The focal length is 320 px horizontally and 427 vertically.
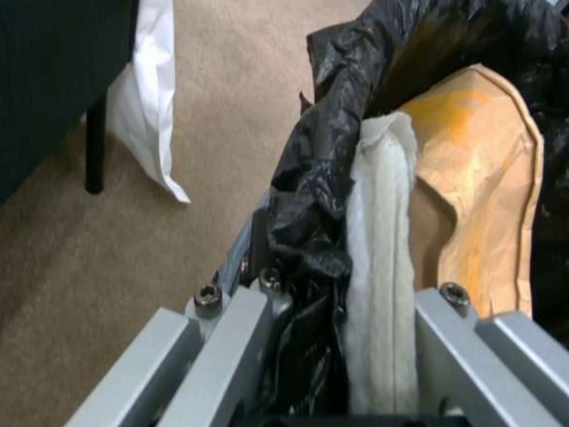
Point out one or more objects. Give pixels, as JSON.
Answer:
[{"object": "black bag", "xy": [351, 134]}, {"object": "white tissue", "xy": [379, 264]}]

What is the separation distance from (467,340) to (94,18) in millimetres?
345

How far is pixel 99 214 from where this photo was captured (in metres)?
0.493

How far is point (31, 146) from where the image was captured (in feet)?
0.922

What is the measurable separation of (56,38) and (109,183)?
0.300m

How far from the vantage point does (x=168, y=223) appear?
542 millimetres

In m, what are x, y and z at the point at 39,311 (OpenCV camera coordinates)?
(-0.317, 0.095, 0.403)

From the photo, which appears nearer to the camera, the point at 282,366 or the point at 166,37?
the point at 282,366

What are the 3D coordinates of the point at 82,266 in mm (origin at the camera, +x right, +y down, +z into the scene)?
(-290, 57, 449)

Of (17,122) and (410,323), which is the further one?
(17,122)

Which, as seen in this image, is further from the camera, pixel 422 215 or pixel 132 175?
pixel 132 175

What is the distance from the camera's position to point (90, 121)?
16.72 inches

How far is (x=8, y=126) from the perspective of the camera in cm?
24.4

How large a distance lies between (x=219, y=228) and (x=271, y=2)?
0.755m

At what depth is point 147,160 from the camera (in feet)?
1.703

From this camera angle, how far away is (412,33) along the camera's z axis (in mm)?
122

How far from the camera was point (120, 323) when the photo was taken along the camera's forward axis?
0.441 metres

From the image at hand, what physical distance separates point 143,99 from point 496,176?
431 mm
